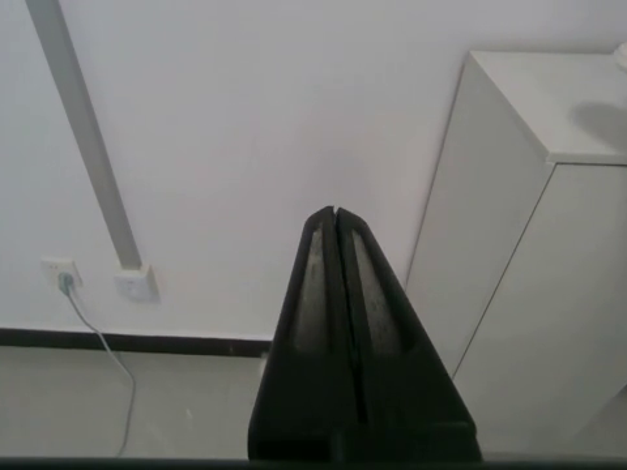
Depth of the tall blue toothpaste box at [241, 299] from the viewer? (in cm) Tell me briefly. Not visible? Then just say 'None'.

None

Can the camera see the wall right now?

yes

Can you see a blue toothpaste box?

no

